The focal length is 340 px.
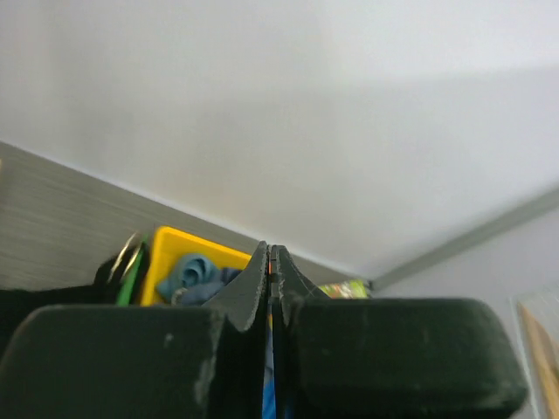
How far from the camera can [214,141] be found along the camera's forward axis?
58.1 cm

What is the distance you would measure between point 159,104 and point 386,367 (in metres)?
0.554

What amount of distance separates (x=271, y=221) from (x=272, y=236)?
62mm

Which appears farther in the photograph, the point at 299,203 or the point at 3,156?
the point at 299,203

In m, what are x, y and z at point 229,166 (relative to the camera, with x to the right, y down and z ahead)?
(-0.093, -0.082, 0.626)

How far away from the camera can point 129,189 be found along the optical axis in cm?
65.8

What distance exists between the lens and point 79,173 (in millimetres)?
610

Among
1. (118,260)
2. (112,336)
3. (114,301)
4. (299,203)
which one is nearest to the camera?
(112,336)

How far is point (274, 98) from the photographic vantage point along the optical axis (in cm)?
52.2

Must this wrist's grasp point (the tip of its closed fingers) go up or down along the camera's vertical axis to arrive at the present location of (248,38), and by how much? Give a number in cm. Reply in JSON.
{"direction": "up", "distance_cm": 24.7}

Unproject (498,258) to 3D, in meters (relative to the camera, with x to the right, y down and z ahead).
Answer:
(0.510, 0.111, 0.794)

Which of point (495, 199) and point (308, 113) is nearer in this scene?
point (308, 113)

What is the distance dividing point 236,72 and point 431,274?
0.731 metres

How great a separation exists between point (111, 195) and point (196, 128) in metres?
0.217

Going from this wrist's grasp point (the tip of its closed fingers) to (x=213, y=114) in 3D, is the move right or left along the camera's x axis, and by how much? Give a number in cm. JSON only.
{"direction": "left", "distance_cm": 10.2}

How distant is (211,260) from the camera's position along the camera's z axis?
64.2cm

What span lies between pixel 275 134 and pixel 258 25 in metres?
0.178

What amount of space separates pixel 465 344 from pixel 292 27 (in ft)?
1.583

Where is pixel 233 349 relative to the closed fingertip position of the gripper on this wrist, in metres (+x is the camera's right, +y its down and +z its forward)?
(-0.003, 0.000, -0.105)

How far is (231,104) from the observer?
52.8cm

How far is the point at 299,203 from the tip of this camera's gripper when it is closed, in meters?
0.572

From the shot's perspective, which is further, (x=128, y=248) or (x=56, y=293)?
(x=128, y=248)

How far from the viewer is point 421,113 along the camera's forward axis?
0.559 metres

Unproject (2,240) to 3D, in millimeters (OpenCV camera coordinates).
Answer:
(-395, 41, 482)

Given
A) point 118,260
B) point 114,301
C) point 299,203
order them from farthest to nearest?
point 299,203
point 118,260
point 114,301

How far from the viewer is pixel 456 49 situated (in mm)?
478

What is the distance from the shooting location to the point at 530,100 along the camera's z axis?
55.1cm
